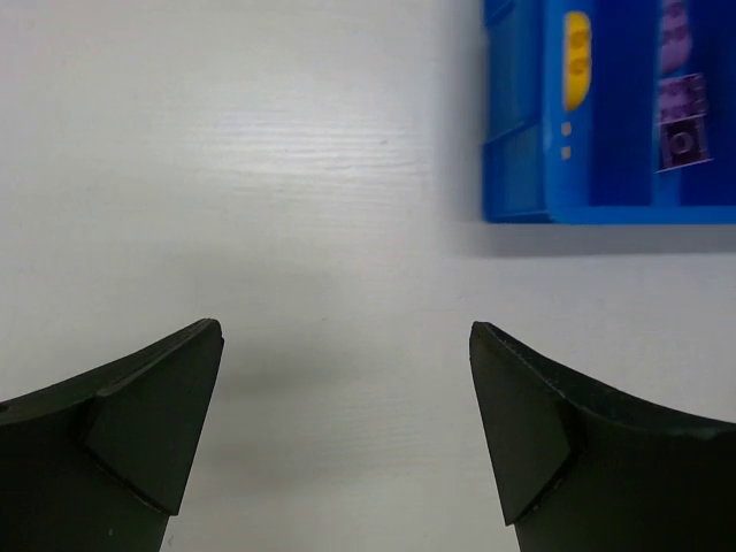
**What's the distance between the surface at (217, 94) and the surface at (270, 262)? Answer in centimeters.**
~10.8 centimetres

**Distance from the surface at (566, 244) to the surface at (488, 513)? Answer in centimeters.**
~21.1 centimetres

**Check whether the distance from the camera to the surface at (614, 300) exceeds 65 centimetres.**
nope

**How far back from the lens is the surface at (385, 260)? Answer in centimeters.**
~30.6 centimetres

**Please tell me whether the surface at (270, 262) or the surface at (488, 513) is farther from the camera.**
the surface at (488, 513)

**Is the separation between the surface at (566, 244) and the camera under 18 centimetres?**
nope

**distance from camera to the surface at (217, 94)? Answer in centimeters.**
~27.5 centimetres

**what is distance of the surface at (728, 156) to the camera
Answer in centimeters.**
~31.0 centimetres

